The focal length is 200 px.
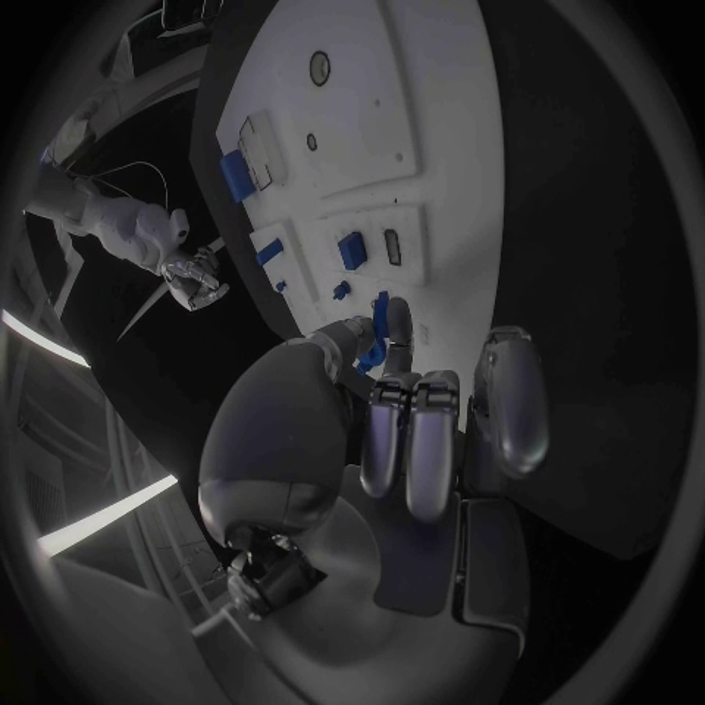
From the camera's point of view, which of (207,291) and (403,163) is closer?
(403,163)

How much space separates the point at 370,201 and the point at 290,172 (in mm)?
107

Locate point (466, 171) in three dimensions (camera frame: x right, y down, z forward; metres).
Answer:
(0.061, -0.081, 0.083)

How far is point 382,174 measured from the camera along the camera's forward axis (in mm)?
110

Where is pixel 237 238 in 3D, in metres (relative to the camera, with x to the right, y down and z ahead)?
(-0.304, -0.235, 0.424)

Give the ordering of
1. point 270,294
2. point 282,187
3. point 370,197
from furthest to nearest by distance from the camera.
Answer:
1. point 270,294
2. point 282,187
3. point 370,197

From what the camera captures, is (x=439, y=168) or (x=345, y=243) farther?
(x=345, y=243)

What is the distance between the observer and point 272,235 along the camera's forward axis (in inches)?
9.91

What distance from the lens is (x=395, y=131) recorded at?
0.284 feet

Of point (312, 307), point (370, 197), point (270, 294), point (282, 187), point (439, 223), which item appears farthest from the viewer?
point (270, 294)

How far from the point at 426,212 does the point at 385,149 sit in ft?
0.139

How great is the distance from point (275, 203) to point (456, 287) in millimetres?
236

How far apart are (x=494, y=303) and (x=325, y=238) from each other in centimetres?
15.9

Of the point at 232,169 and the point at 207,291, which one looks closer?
the point at 232,169

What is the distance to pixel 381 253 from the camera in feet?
0.501

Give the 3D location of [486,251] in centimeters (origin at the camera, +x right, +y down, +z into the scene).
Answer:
(8.0, -5.0, 10.1)

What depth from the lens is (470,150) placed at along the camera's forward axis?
7.4cm

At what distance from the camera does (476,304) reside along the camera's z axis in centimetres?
12.7

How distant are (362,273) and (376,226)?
0.156 feet

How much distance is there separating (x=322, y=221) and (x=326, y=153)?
56 mm

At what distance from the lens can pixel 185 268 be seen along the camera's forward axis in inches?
11.45

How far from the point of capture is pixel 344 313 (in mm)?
266

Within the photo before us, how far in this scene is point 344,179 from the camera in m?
0.132
